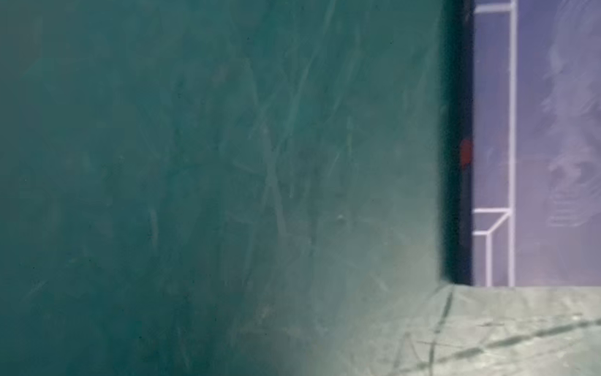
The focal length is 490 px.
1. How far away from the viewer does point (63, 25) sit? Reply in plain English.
Along the camera's viewing axis, point (63, 25) is 13.5 cm out.
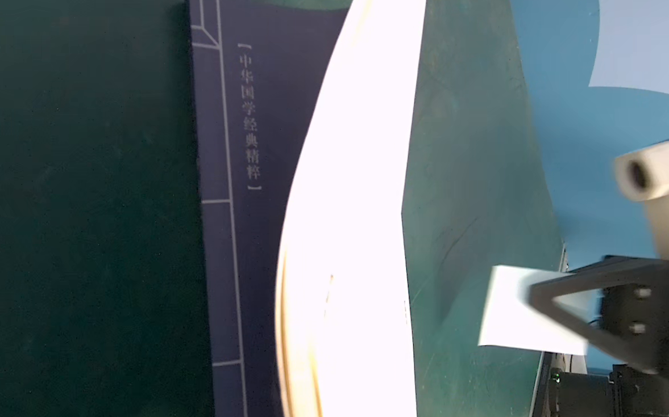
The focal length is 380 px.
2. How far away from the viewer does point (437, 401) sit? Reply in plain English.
Along the camera's viewing axis, point (437, 401) is 24.2 cm out.
